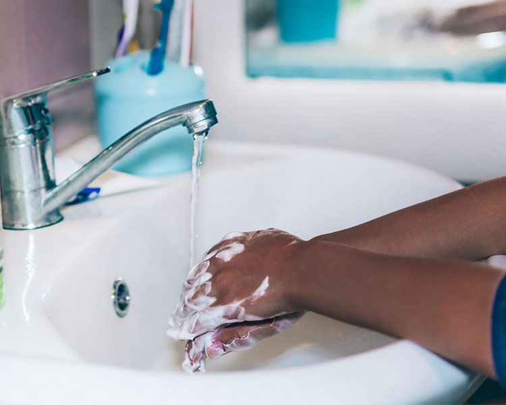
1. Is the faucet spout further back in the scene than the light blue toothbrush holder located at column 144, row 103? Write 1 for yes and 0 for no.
0
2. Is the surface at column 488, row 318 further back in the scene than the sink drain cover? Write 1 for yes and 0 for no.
0
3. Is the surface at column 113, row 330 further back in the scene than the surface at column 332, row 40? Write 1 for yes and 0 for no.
0
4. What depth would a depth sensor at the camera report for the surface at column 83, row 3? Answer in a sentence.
The surface at column 83, row 3 appears at a camera distance of 0.833 m.
